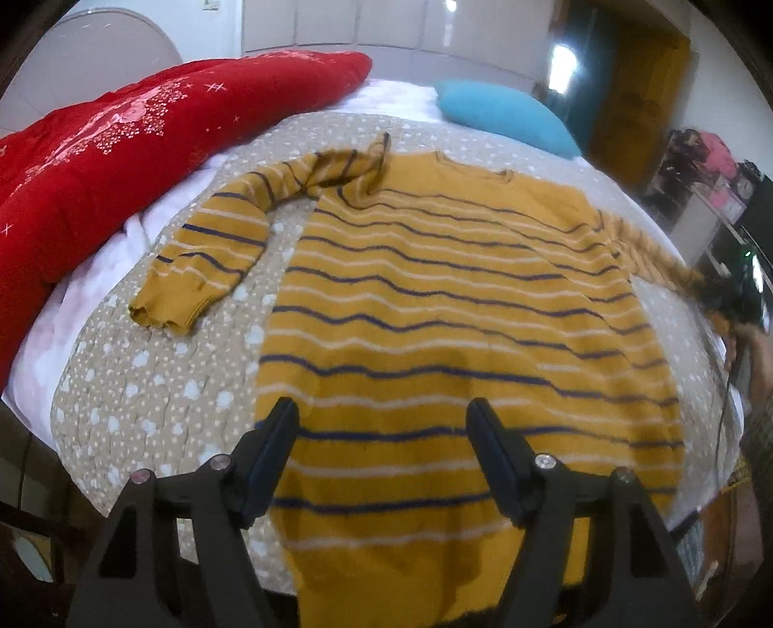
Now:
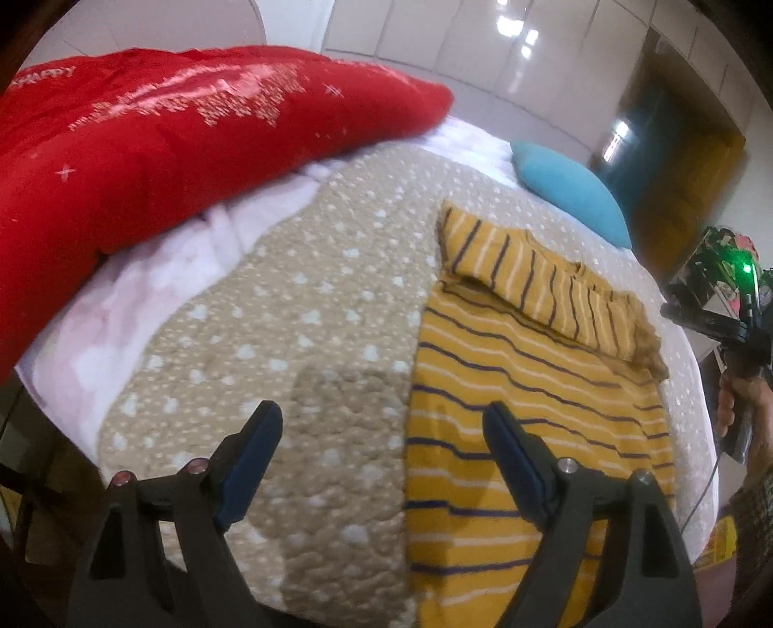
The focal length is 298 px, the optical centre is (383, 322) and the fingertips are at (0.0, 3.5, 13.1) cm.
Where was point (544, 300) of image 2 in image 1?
[451, 207]
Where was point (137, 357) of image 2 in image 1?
[71, 348]
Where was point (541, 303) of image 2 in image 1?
[446, 210]
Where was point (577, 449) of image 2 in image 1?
[502, 351]
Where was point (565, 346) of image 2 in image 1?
[479, 244]
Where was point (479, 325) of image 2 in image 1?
[364, 242]
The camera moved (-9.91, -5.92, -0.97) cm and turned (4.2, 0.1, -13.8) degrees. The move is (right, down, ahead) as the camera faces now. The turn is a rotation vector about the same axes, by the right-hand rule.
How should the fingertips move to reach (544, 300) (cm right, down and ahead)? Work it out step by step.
Match in image 1: (451, 207)
Lens distortion: too large to triangulate
Depth by eye ≈ 30.3 cm
Right of the camera ≈ 18.4 cm
Down from the camera ≈ -2.4 cm
Offset = (right, down, depth) - fingertips = (18.4, -2.4, 30.3) - (0.0, 3.5, 13.1) = (18.4, -5.9, 17.2) cm
Would closing now pinch that exact spot? no
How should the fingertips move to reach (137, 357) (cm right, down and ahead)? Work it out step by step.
Match in image 1: (71, 348)
Lens distortion: too large to triangulate
Depth by eye ≈ 16.4 cm
Right of the camera ≈ -18.3 cm
Down from the camera ≈ 2.6 cm
Offset = (right, down, depth) - fingertips = (-18.3, 2.6, 16.4) - (0.0, 3.5, 13.1) = (-18.3, -0.9, 3.3) cm
Would closing now pinch that exact spot? no
